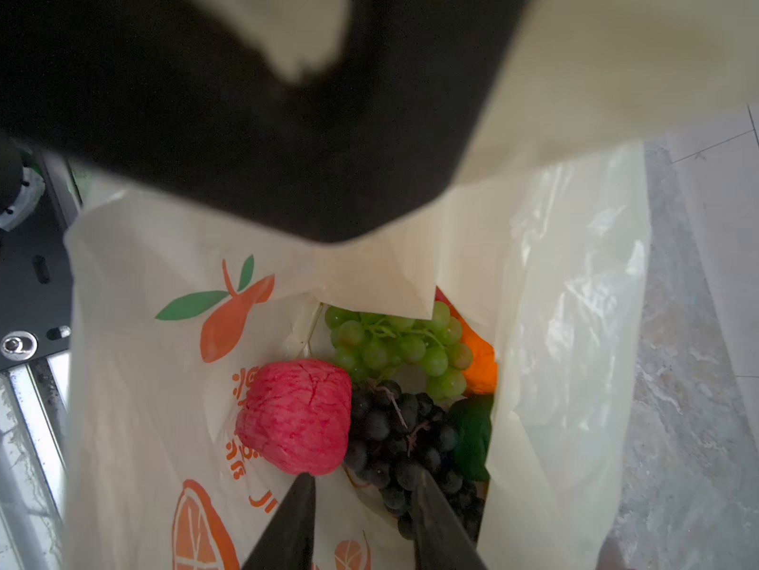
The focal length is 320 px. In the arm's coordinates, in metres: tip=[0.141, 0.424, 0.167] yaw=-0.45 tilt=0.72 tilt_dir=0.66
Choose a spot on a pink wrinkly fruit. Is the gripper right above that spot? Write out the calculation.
Pink wrinkly fruit: at (296, 415)
Spot straight below the gripper: (303, 425)
Offset right in the image ≈ -0.004 m
Offset up in the image ≈ 0.005 m
Image right, in the arm's axes = (cos(yaw), sin(yaw)) = (cos(-0.45), sin(-0.45)) = (0.900, -0.435)
Image up, in the arm's axes = (-sin(yaw), cos(yaw)) = (0.435, 0.900)
Move = offset right · image right + offset up · image up = -0.004 · (0.900, -0.435) + 0.005 · (0.435, 0.900) = (-0.001, 0.006) m
Goal = tip + move = (0.141, 0.424) + (-0.001, 0.006) = (0.140, 0.430) m
Distance to move = √((-0.001)² + 0.006²) = 0.006 m
Lined up (within 0.02 m)? 0.006 < 0.02, so yes
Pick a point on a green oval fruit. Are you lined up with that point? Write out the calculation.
Green oval fruit: at (471, 434)
Spot straight below the gripper: (303, 425)
Offset right in the image ≈ 0.121 m
Offset up in the image ≈ -0.015 m
Image right, in the arm's axes = (cos(yaw), sin(yaw)) = (cos(-0.45), sin(-0.45)) = (0.900, -0.435)
Image up, in the arm's axes = (-sin(yaw), cos(yaw)) = (0.435, 0.900)
Move = offset right · image right + offset up · image up = 0.121 · (0.900, -0.435) + (-0.015) · (0.435, 0.900) = (0.102, -0.066) m
Goal = tip + move = (0.141, 0.424) + (0.102, -0.066) = (0.243, 0.358) m
Distance to move = √(0.102² + (-0.066)²) = 0.121 m
Lined up (within 0.02 m)? 0.121 ≥ 0.02, so no
